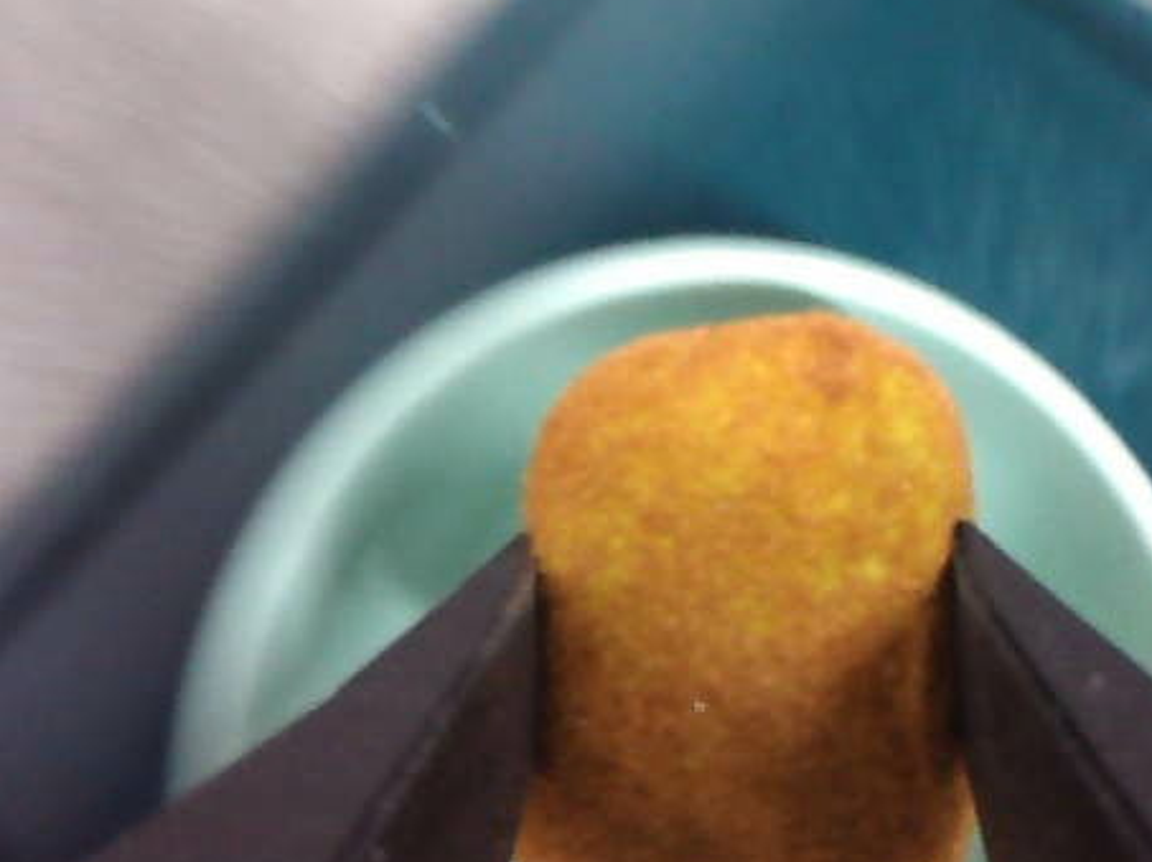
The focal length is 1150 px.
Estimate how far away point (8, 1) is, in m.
0.224
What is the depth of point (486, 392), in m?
0.159
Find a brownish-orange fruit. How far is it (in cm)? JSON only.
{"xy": [748, 489], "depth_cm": 10.3}
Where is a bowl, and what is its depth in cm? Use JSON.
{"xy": [392, 499], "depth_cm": 16.1}
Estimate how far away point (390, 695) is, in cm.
8.8
